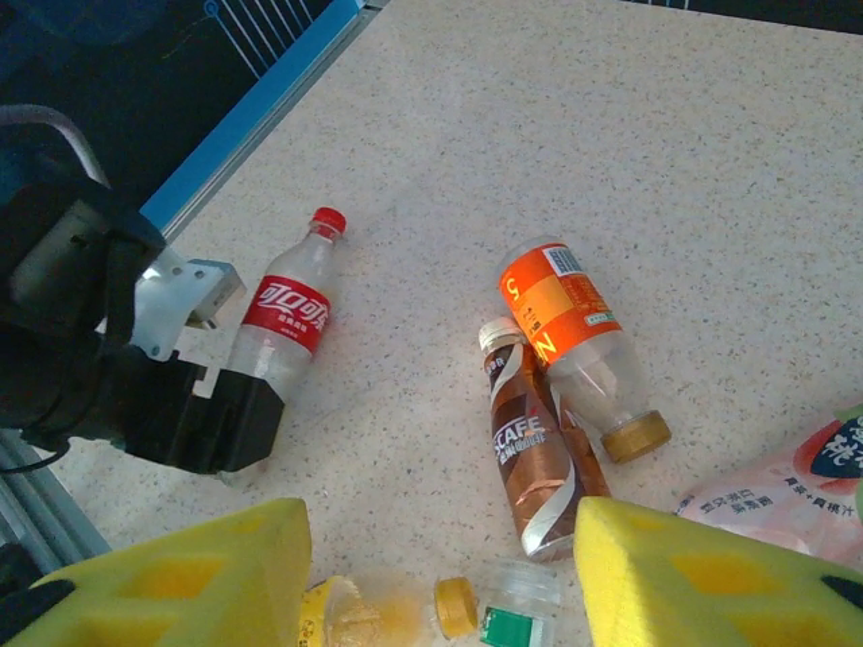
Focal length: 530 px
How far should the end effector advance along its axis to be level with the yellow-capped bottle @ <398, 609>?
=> 5.7 inches
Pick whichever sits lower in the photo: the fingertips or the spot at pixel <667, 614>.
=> the spot at pixel <667, 614>
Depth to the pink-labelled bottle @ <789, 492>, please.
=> 10.4 inches
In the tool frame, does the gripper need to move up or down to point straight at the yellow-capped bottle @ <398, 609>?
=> down
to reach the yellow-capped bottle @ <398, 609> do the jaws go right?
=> nope
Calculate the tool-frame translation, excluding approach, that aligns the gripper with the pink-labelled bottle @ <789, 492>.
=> 7.0 inches right and 4.7 inches down
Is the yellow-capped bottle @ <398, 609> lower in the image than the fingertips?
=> yep
